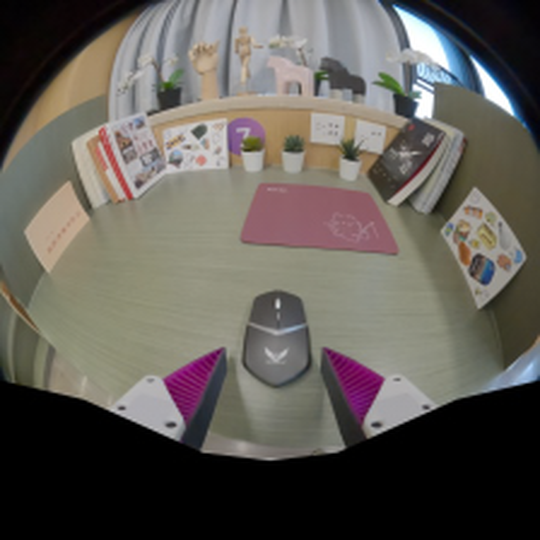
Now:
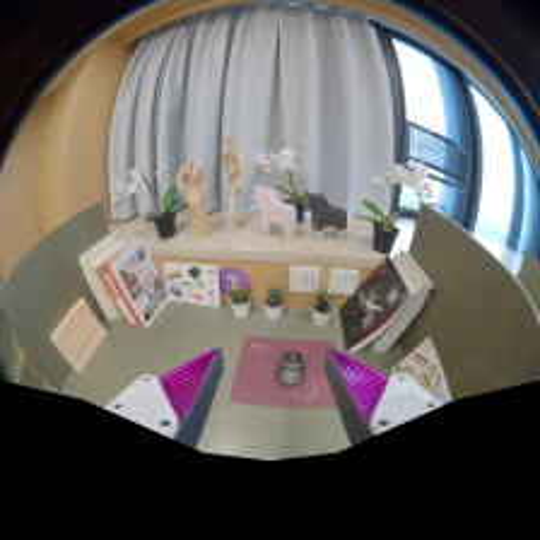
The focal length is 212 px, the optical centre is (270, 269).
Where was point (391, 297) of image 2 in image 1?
[427, 140]
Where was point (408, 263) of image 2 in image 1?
[435, 122]
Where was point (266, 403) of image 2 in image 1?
[295, 243]
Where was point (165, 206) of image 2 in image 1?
[171, 80]
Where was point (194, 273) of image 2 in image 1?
[198, 133]
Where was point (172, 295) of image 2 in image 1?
[170, 165]
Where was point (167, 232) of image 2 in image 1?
[171, 104]
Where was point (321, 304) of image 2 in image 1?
[349, 154]
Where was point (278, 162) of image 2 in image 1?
[292, 42]
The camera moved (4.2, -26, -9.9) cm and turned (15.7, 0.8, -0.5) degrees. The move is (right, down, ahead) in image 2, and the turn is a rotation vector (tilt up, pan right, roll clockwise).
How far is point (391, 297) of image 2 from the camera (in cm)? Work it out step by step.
Match in image 1: (427, 140)
Lens distortion: too large to triangulate
Depth ≈ 46.1 cm
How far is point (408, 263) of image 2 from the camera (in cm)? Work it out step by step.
Match in image 1: (435, 122)
Lens distortion: too large to triangulate
Depth ≈ 48.1 cm
